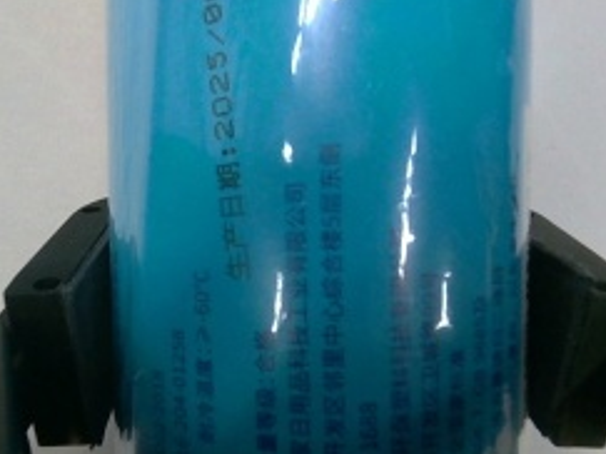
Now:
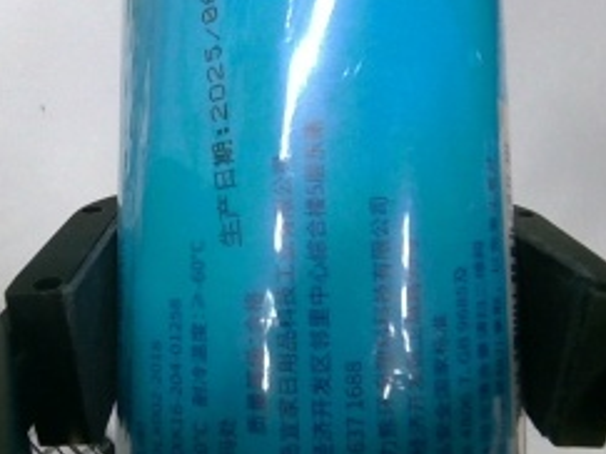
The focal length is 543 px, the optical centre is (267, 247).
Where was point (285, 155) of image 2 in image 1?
moved
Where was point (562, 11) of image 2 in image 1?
out of view
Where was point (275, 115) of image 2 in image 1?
moved
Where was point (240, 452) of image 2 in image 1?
moved
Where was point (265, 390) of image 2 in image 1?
moved
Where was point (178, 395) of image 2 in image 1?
moved
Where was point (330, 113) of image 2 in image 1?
moved
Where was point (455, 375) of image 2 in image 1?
moved
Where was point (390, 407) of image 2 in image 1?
moved
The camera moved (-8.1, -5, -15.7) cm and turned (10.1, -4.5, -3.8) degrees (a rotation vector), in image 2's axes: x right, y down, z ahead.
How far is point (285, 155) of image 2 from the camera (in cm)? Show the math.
Match in image 1: it moved, so can't triangulate
Depth ≈ 6.5 cm
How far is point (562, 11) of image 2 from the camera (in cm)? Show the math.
Match in image 1: out of view, so can't triangulate
Depth ≈ 28.9 cm
